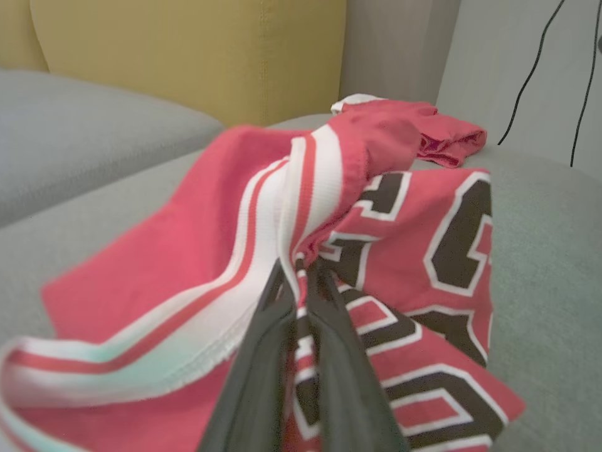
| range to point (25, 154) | 42.7 centimeters |
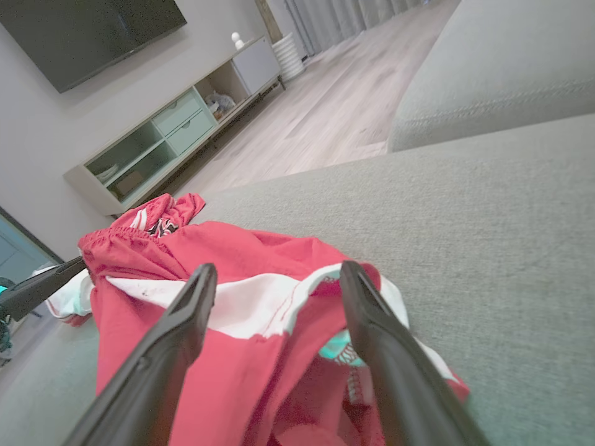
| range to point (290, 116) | 218.6 centimeters |
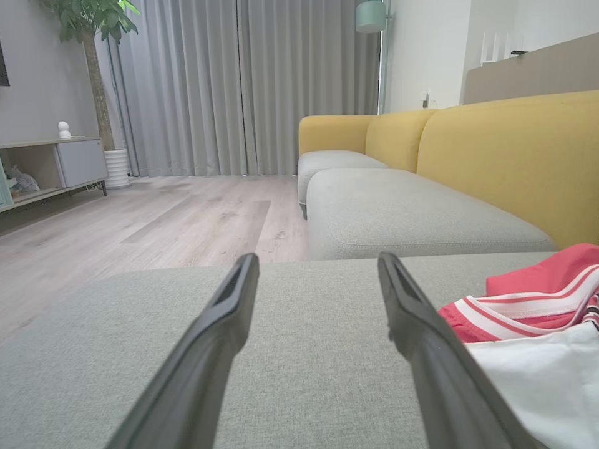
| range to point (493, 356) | 20.6 centimeters |
